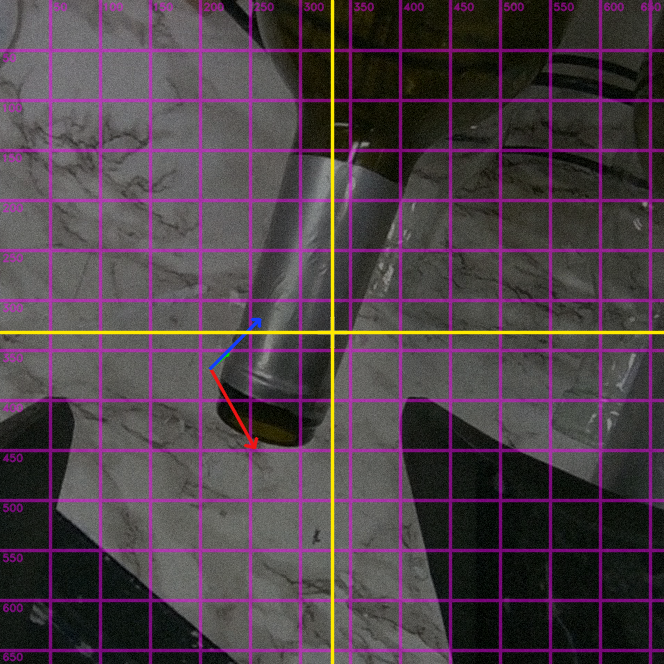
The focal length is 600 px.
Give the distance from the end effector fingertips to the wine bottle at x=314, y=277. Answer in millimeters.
~38 millimetres
